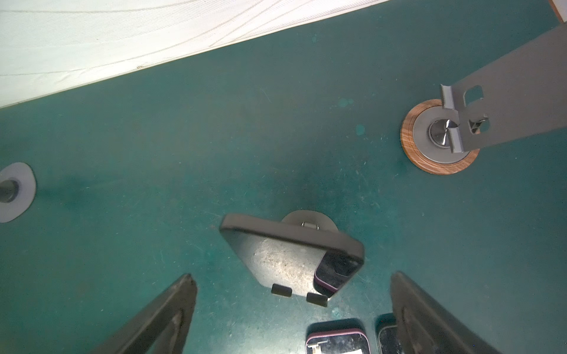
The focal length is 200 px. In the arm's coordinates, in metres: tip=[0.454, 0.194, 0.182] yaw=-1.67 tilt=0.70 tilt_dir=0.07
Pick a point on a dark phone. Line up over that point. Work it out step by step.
Dark phone: at (285, 260)
Going straight down, the gripper lands at: (295, 270)
Gap right in the picture ≈ -0.005 m
Gap up in the picture ≈ 0.008 m
Picture right, in the arm's axes = (cos(yaw), sin(yaw)) = (cos(-1.67), sin(-1.67)) = (-0.099, -0.995)
Picture up, in the arm's axes = (-sin(yaw), cos(yaw)) = (0.995, -0.099)
Move = gap right · picture right + gap up · picture up = -0.005 · (-0.099, -0.995) + 0.008 · (0.995, -0.099) = (0.008, 0.004) m
Target = tip + move = (0.454, 0.194) + (0.008, 0.004) = (0.462, 0.198) m
Distance to move = √(0.008² + 0.004²) = 0.009 m
Lined up before moving (within 0.02 m)? 0.009 < 0.02, so yes
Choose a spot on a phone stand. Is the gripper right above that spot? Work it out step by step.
Phone stand: at (309, 219)
Going straight down, the gripper lands at: (295, 270)
Gap right in the picture ≈ 0.003 m
Gap up in the picture ≈ 0.029 m
Picture right, in the arm's axes = (cos(yaw), sin(yaw)) = (cos(-1.67), sin(-1.67)) = (-0.099, -0.995)
Picture up, in the arm's axes = (-sin(yaw), cos(yaw)) = (0.995, -0.099)
Move = gap right · picture right + gap up · picture up = 0.003 · (-0.099, -0.995) + 0.029 · (0.995, -0.099) = (0.029, -0.006) m
Target = tip + move = (0.454, 0.194) + (0.029, -0.006) = (0.483, 0.188) m
Distance to move = √(0.029² + (-0.006)²) = 0.030 m
Lined up (within 0.02 m)? 0.030 ≥ 0.02, so no
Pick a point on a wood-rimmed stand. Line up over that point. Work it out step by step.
Wood-rimmed stand: at (439, 137)
Going straight down, the gripper lands at: (295, 270)
Gap right in the picture ≈ 0.165 m
Gap up in the picture ≈ 0.119 m
Picture right, in the arm's axes = (cos(yaw), sin(yaw)) = (cos(-1.67), sin(-1.67)) = (-0.099, -0.995)
Picture up, in the arm's axes = (-sin(yaw), cos(yaw)) = (0.995, -0.099)
Move = gap right · picture right + gap up · picture up = 0.165 · (-0.099, -0.995) + 0.119 · (0.995, -0.099) = (0.102, -0.176) m
Target = tip + move = (0.454, 0.194) + (0.102, -0.176) = (0.556, 0.018) m
Distance to move = √(0.102² + (-0.176)²) = 0.203 m
Lined up before moving (within 0.02 m)? 0.203 ≥ 0.02, so no
